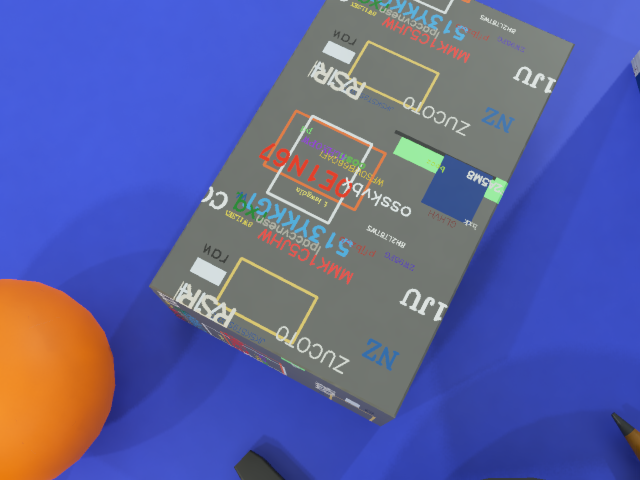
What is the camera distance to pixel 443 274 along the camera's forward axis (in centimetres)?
26.7

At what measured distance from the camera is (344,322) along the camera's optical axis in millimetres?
261

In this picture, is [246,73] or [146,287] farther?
[246,73]

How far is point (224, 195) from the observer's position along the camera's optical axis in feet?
0.905

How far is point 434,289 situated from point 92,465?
0.164 m

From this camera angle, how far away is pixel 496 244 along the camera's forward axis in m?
0.333

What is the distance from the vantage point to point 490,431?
1.009ft

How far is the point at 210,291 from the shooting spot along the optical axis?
26.4cm

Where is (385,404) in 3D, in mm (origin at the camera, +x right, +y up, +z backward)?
(23, -58, -252)

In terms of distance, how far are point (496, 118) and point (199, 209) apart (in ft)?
0.407

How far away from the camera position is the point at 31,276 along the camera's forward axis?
32.7cm

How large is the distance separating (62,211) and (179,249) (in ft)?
0.321

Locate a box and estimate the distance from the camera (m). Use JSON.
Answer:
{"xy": [363, 193], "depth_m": 0.276}

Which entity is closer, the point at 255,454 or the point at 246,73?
the point at 255,454

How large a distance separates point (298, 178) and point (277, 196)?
0.011 metres

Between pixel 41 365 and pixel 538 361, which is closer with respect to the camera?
pixel 41 365

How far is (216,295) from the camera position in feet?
0.866

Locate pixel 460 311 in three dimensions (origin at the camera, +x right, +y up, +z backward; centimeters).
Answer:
(6.4, -3.3, -32.3)
